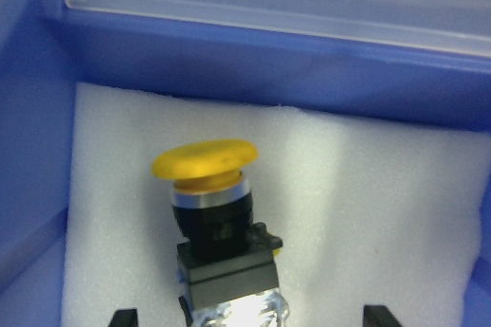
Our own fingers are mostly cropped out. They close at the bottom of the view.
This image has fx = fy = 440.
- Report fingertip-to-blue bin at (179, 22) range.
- 10.9 centimeters.
